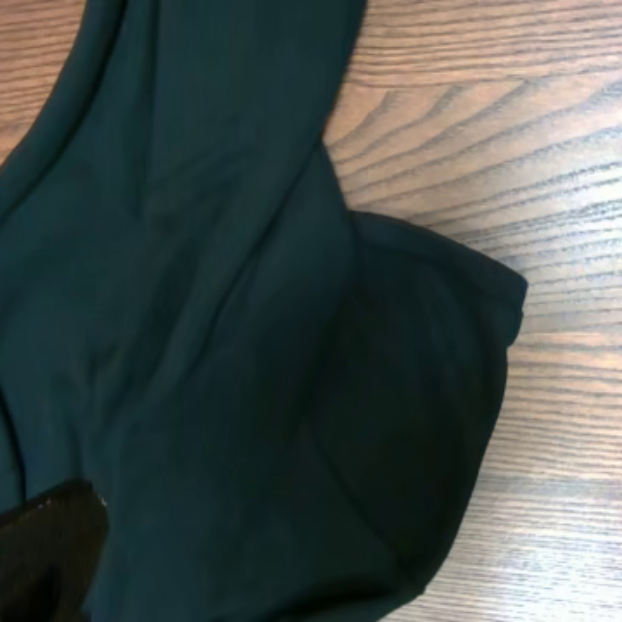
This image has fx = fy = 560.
Question: How deep is the black garment at <208, 342> relative to the fingertips, in the gripper's pointing direction?
A. 33 centimetres B. 18 centimetres
Answer: B. 18 centimetres

Question: Are you pointing at the black garment at <208, 342> closely enough that the miss is under 5 centimetres?
A. Yes B. No
Answer: B. No

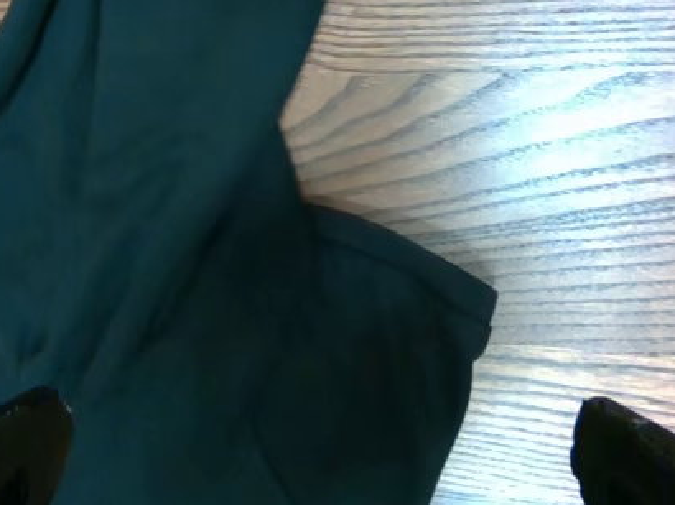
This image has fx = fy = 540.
Question: How deep is the T-shirt at <93, 252> relative to the fingertips, in the gripper's pointing direction?
A. 7 centimetres B. 10 centimetres C. 15 centimetres
Answer: C. 15 centimetres

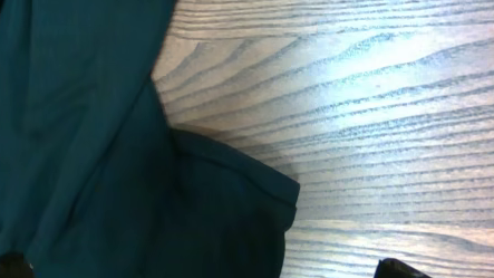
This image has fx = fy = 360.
Question: How deep is the black garment at <35, 164> relative to the fingertips, in the gripper's pointing direction?
A. 15 centimetres B. 25 centimetres
Answer: A. 15 centimetres

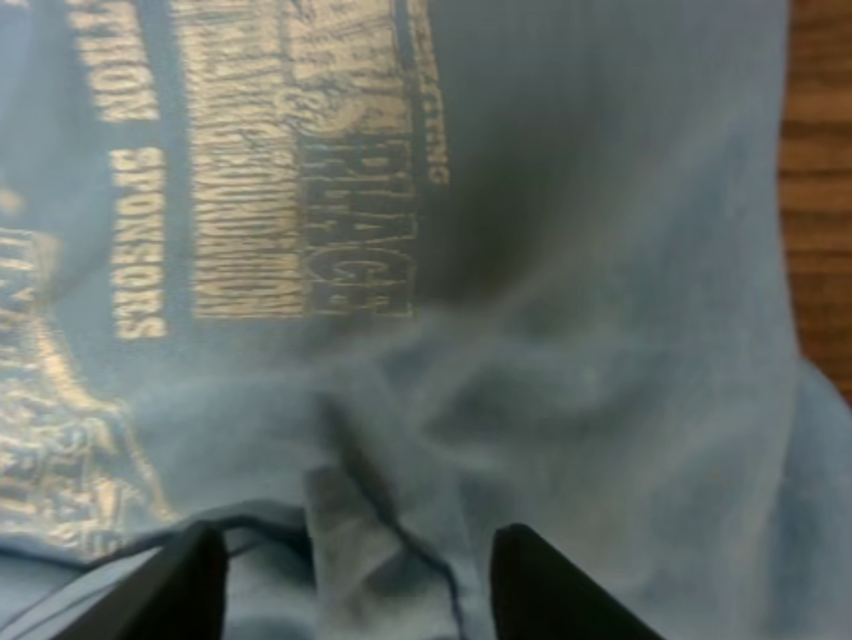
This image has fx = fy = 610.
Question: How deep is the T-shirt at <306, 269> relative to the fingertips, in the gripper's pointing direction?
A. 7 centimetres B. 13 centimetres C. 24 centimetres D. 46 centimetres
Answer: A. 7 centimetres

